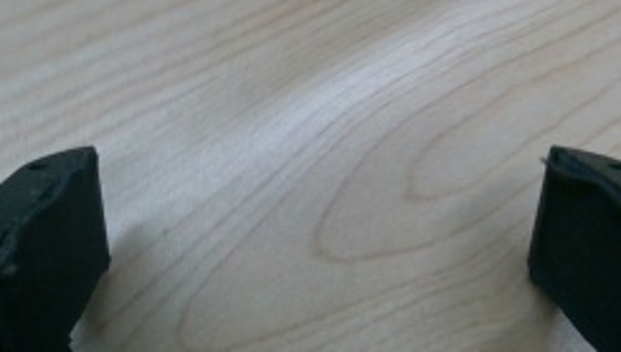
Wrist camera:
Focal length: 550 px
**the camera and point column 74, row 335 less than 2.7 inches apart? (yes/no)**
no

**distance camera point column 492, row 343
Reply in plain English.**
I'd estimate 3.8 inches.

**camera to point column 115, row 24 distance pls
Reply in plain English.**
Point column 115, row 24 sits about 5.1 inches away.

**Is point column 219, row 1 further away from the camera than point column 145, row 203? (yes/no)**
yes

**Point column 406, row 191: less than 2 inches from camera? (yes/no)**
no

